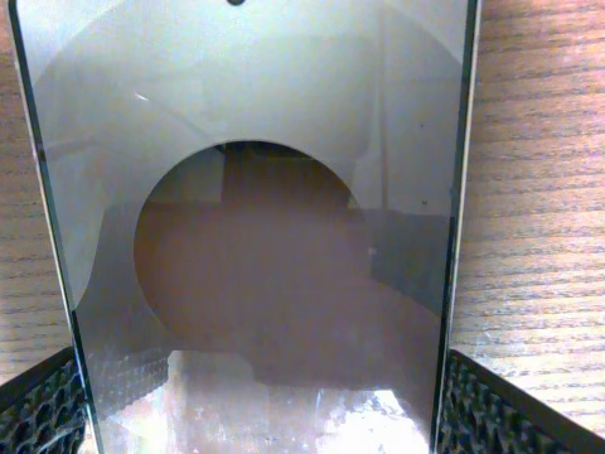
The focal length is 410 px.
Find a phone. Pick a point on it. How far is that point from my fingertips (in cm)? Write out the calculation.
Where the fingertips would meet: at (258, 372), depth: about 9.5 cm
Phone: at (250, 125), depth: about 7.6 cm
Forward = object depth - fingertip depth = 7.6 - 9.5 = -1.9 cm
Right of the fingertips: about -0.1 cm
Down from the fingertips: about -5.3 cm
Total distance = sqrt(forward^2 + right^2 + down^2) = sqrt((-1.9)^2 + (-0.1)^2 + (-5.3)^2) = 5.6 cm
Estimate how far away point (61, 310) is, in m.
0.093
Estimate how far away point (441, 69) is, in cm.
7.4
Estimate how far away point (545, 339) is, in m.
0.093
